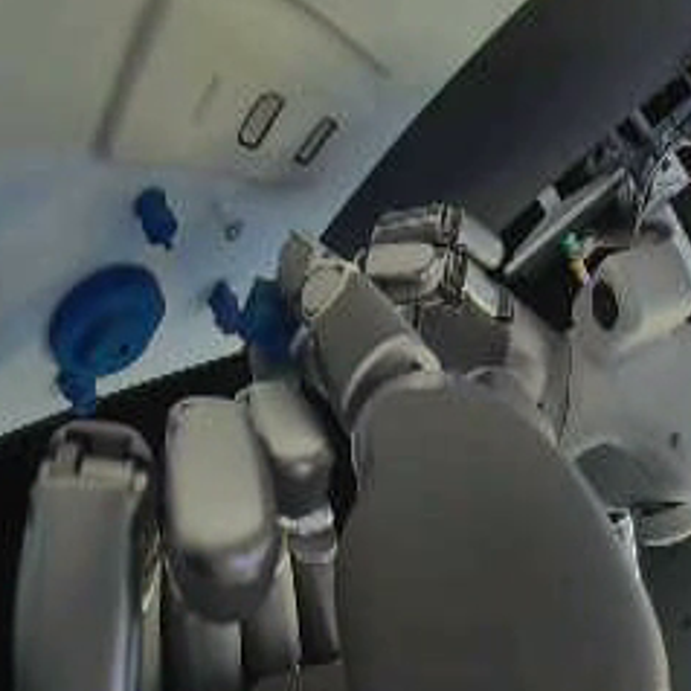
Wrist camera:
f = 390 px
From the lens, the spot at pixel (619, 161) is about 1.187 meters away.
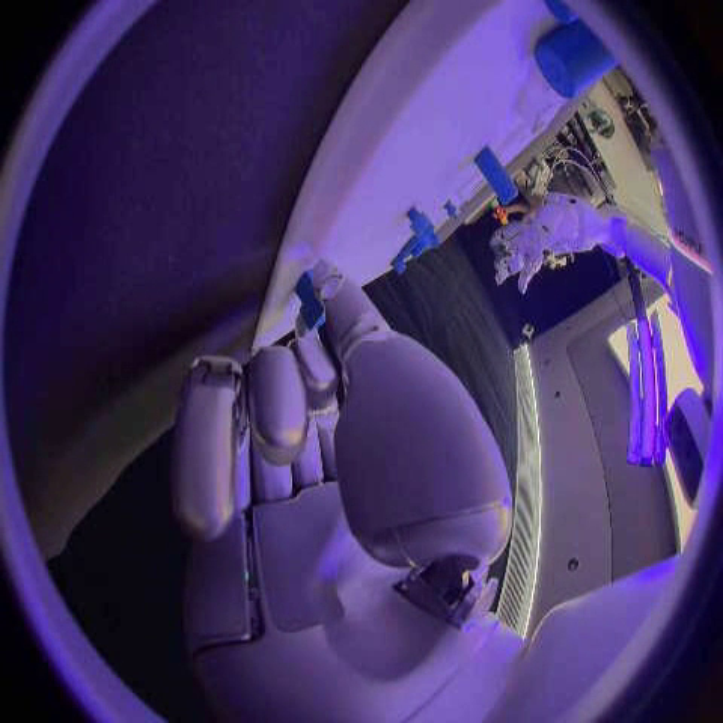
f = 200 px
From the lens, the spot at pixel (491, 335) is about 1.903 meters away.
